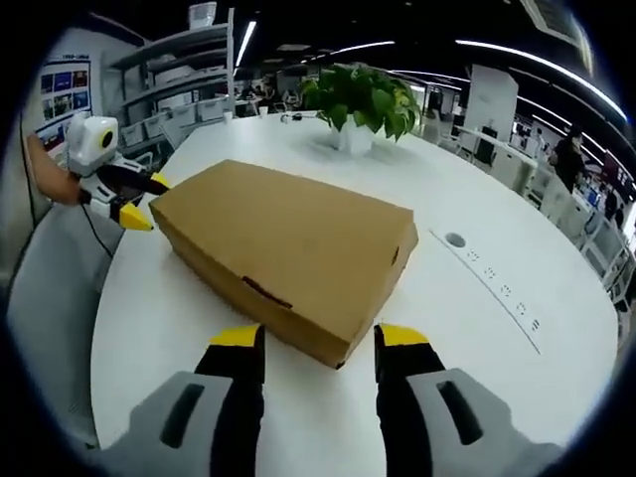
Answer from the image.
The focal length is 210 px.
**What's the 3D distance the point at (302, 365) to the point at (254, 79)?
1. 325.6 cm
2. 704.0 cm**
2

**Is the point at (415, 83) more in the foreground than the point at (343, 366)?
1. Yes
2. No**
2

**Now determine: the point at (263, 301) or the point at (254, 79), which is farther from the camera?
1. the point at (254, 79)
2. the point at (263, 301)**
1

